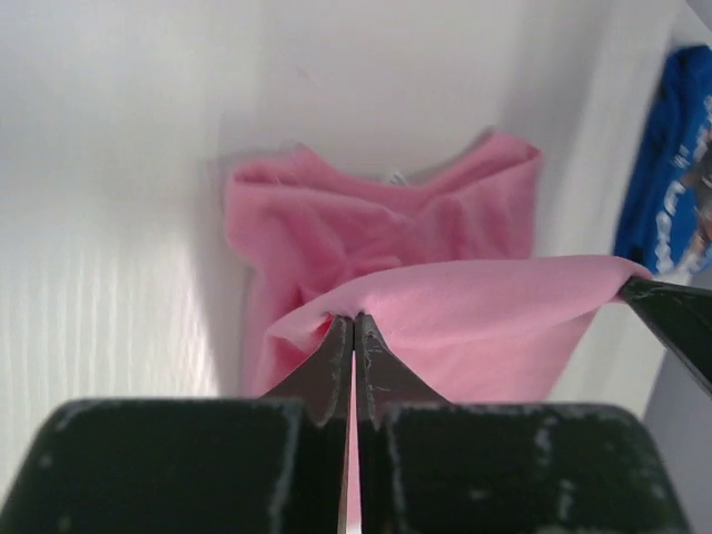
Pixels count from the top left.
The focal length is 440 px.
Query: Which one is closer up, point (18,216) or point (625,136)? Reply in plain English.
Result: Between point (18,216) and point (625,136), the one more in the foreground is point (18,216).
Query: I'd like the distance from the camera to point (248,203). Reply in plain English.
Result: Along the camera's viewing axis, point (248,203) is 19.1 centimeters out.
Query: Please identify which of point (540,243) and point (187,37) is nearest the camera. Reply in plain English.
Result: Of point (187,37) and point (540,243), the one nearer the lens is point (187,37).
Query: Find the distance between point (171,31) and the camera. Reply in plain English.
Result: The z-distance from the camera to point (171,31) is 16.0 centimeters.
